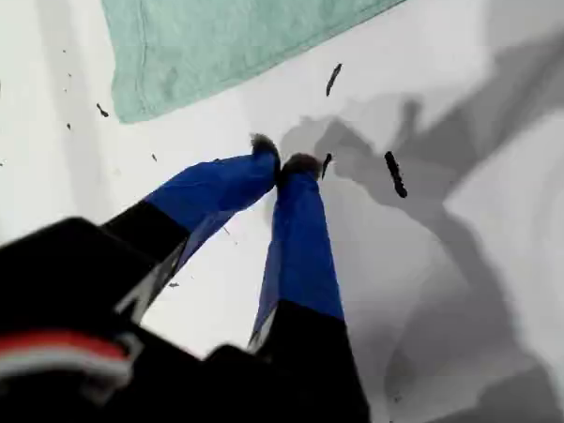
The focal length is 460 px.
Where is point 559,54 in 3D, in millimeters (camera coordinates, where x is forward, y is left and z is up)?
(115, -68, 39)

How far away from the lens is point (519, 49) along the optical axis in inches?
4.69

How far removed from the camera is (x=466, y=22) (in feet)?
0.41

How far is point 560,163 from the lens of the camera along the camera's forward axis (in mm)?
121

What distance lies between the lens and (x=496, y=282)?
142mm

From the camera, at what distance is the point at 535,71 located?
0.12m

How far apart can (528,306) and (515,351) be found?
0.02 meters

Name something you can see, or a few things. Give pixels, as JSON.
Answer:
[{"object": "shirt", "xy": [238, 34]}]

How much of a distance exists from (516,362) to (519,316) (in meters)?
0.02

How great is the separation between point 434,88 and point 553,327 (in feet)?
0.26

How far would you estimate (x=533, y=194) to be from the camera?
0.13m

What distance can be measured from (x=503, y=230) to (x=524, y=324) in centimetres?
3.0

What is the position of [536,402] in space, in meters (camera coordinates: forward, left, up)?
(0.144, -0.079, -0.059)

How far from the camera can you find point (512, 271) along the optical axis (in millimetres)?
137

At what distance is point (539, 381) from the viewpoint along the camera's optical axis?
0.14m
